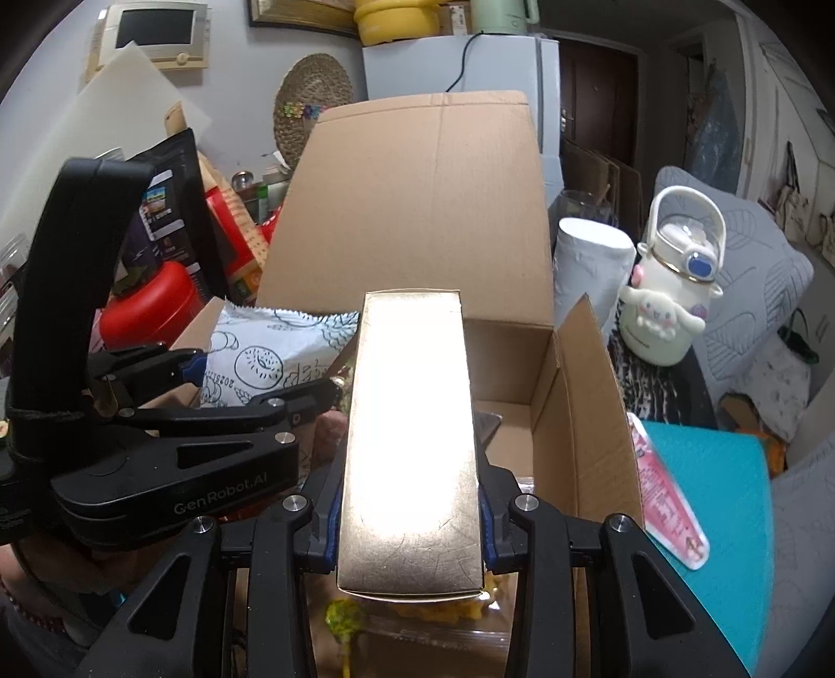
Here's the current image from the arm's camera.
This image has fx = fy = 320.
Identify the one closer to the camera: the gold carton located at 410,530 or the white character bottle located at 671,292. The gold carton
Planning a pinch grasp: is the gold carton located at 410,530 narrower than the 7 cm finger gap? Yes
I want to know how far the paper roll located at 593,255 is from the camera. About 243 mm
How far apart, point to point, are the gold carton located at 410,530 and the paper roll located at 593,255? About 268 mm
